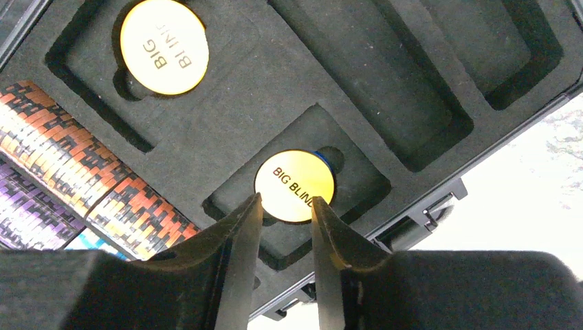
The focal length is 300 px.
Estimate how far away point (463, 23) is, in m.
0.15
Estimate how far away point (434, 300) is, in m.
0.03
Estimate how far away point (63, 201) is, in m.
0.17
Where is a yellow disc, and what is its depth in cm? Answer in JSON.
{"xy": [163, 38], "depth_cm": 15.6}
